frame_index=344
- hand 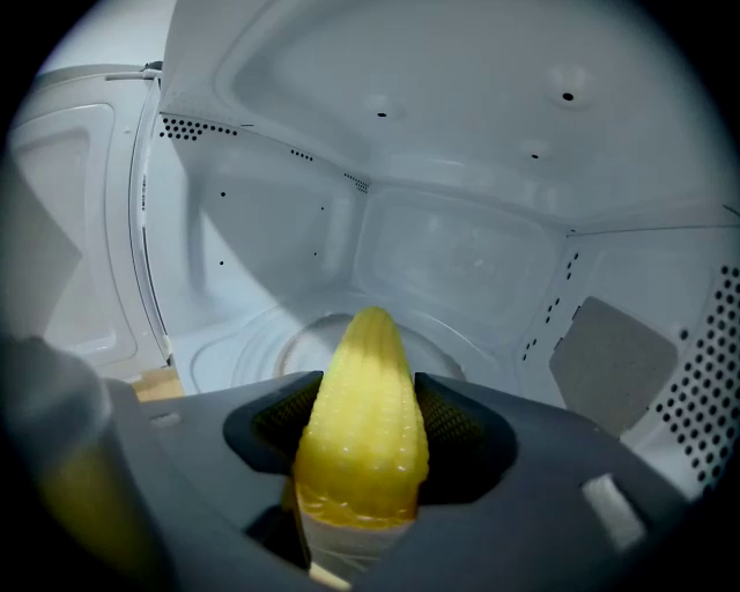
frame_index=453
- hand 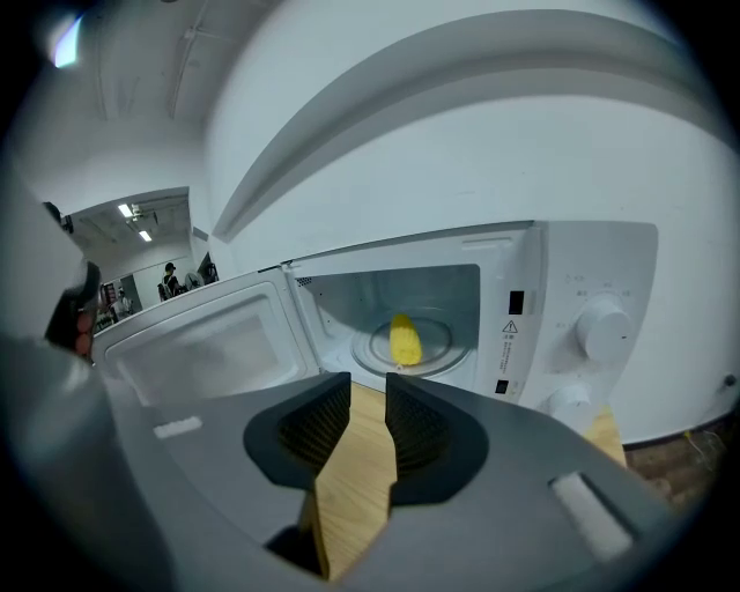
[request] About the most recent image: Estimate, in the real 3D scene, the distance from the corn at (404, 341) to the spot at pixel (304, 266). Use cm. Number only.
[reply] 20.1
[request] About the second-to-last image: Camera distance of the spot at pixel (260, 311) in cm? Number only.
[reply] 17.3
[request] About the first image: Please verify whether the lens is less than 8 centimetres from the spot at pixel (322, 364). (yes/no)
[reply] No.
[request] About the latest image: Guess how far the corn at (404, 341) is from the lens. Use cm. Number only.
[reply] 27.4
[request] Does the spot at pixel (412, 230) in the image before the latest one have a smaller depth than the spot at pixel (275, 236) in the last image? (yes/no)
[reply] Yes.
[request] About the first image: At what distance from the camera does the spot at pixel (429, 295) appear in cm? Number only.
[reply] 24.1
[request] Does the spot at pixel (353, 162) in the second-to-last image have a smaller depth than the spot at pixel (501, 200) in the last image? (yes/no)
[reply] Yes.
